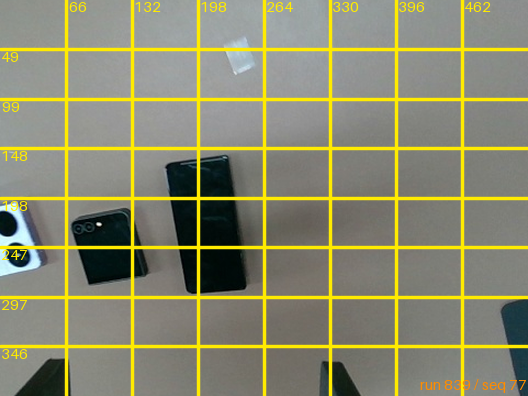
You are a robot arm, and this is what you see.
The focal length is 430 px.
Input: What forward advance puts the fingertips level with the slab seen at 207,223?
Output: 30.9 centimeters
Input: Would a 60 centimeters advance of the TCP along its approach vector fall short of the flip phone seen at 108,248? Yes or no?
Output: No
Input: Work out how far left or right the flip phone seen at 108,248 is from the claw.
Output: Left 12.3 centimeters
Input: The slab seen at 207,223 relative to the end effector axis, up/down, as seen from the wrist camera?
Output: Up 2.1 centimeters
